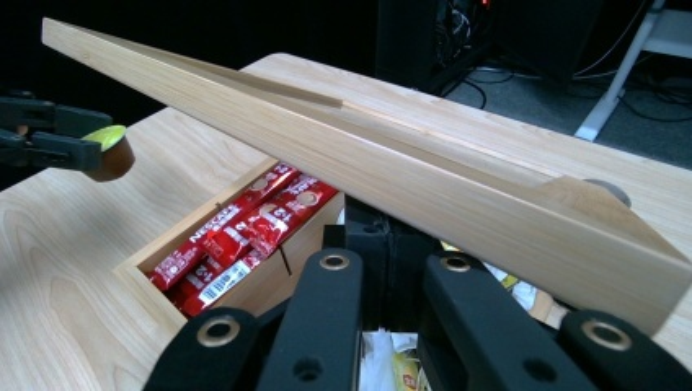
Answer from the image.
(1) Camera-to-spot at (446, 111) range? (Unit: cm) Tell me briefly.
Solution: The spot at (446, 111) appears at a camera distance of 46.1cm.
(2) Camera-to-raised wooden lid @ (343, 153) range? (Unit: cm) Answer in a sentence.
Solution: The raised wooden lid @ (343, 153) appears at a camera distance of 8.8cm.
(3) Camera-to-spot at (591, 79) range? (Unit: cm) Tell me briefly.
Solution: The spot at (591, 79) appears at a camera distance of 165.2cm.
